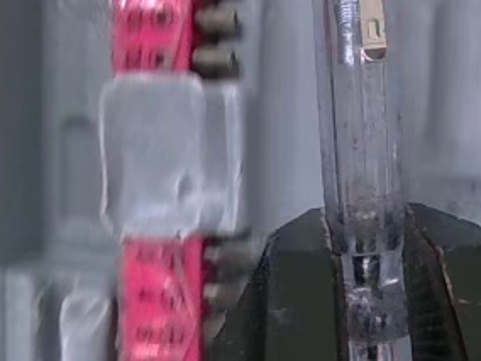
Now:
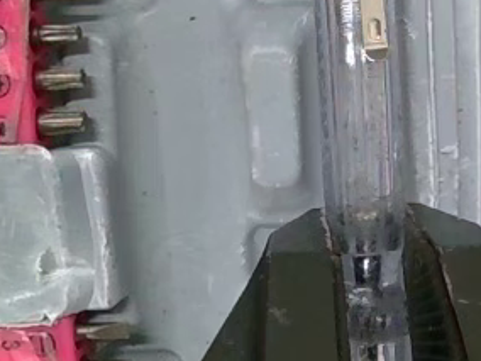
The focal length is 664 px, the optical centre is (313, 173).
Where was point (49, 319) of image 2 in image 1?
[181, 236]
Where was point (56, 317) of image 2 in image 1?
[187, 235]
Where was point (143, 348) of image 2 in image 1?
hidden
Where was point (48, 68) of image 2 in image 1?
[205, 10]
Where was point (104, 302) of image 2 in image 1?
[231, 228]
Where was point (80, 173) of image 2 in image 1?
[223, 107]
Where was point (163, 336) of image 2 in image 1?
hidden
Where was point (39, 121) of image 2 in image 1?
[193, 55]
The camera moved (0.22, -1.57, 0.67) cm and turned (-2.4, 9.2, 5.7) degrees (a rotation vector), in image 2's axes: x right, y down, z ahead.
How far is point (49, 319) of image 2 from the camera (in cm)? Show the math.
Match in image 1: (181, 236)
Lens distortion: small
Without the rotation = (181, 236) rotated by (2.4, -9.2, -5.7) degrees = (72, 229)
Parallax in y = 229 − 319 = -90 px
Pixels from centre = 229 − 173 = 56 px
Depth = (focal length × move down − pixels from centre × move ahead) ÷ parallax = (664 × (-1.57) − 56 × 0.67) ÷ (-90) = (-1042.48 − 37.52) ÷ (-90) = -1080 ÷ (-90) = 12.0 cm
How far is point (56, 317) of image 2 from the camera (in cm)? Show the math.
Match in image 1: (187, 235)
Lens distortion: small
Without the rotation = (187, 235) rotated by (2.4, -9.2, -5.7) degrees = (79, 227)
Parallax in y = 227 − 317 = -90 px
Pixels from centre = 227 − 173 = 54 px
Depth = (focal length × move down − pixels from centre × move ahead) ÷ parallax = (664 × (-1.57) − 54 × 0.67) ÷ (-90) = (-1042.48 − 36.18) ÷ (-90) = -1078.66 ÷ (-90) = 12.0 cm
